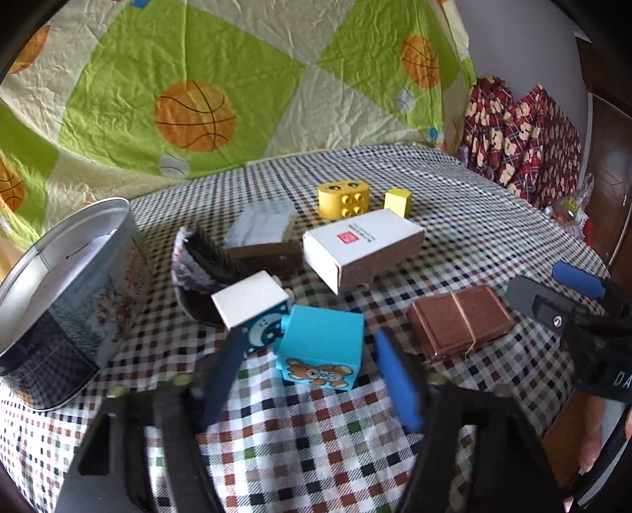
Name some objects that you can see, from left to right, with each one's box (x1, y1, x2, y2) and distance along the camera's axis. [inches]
1. blue toy block: [211, 271, 291, 354], 5.1 in
2. clear plastic case: [224, 200, 297, 248], 8.7 in
3. blue toy block: [275, 305, 364, 390], 4.2 in
4. white cardboard box: [303, 210, 425, 294], 5.5 in
5. yellow toy block: [318, 180, 370, 220], 9.8 in
6. yellow toy block: [384, 188, 412, 218], 9.7 in
7. brown box: [406, 285, 514, 361], 5.0 in

